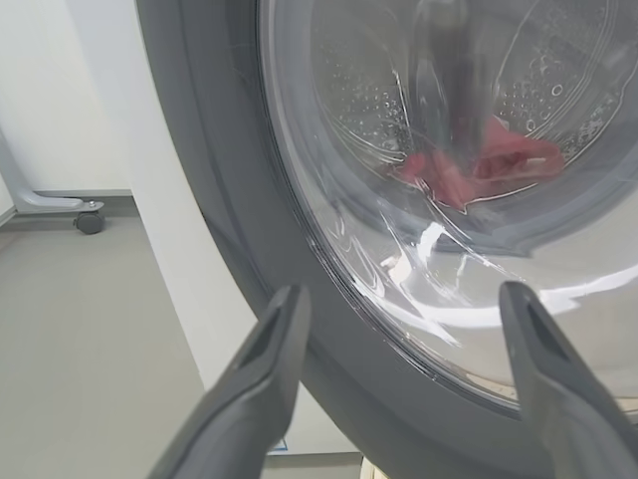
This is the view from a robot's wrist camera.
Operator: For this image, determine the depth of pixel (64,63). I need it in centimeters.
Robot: about 91.4 centimeters
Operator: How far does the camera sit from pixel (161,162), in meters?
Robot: about 0.361 meters
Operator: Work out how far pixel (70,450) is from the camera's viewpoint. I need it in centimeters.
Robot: about 63.3 centimeters
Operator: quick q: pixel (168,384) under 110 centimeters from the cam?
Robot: yes
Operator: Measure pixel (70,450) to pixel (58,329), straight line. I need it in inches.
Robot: about 9.1 inches
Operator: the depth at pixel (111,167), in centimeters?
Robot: about 102.1 centimeters
